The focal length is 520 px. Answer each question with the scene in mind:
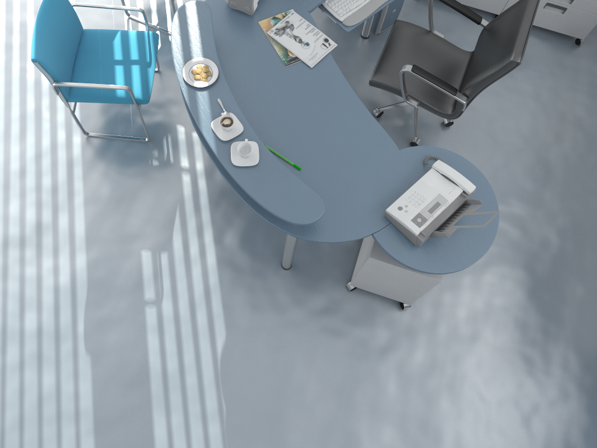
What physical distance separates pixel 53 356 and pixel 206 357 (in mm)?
794

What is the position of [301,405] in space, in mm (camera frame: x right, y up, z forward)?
(14, -950, 2713)

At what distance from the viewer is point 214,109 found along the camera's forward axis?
2.26 metres

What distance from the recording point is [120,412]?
263 centimetres

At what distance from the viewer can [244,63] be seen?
2526 mm

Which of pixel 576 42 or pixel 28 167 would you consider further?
pixel 576 42

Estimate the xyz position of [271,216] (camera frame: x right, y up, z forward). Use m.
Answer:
(-0.12, 0.03, 2.26)

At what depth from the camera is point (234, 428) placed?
2.65 m

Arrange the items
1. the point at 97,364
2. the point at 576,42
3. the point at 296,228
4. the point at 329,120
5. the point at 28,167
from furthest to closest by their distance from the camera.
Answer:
the point at 576,42
the point at 28,167
the point at 97,364
the point at 329,120
the point at 296,228

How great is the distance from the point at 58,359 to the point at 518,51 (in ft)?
9.07

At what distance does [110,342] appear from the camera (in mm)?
2749

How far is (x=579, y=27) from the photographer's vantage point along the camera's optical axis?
3.58 metres

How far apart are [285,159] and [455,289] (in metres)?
1.34

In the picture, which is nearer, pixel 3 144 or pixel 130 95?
pixel 130 95

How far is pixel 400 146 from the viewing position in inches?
130

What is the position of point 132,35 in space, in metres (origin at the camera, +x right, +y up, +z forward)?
(-0.95, 1.08, 2.96)

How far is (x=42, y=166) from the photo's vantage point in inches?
121

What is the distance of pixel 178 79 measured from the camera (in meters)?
2.30

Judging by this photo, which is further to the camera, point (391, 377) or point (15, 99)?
point (15, 99)

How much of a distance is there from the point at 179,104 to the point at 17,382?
1.83m

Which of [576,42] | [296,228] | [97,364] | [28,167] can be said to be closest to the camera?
[296,228]

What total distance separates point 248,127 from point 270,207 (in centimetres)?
39

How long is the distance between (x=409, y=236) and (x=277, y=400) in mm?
1153
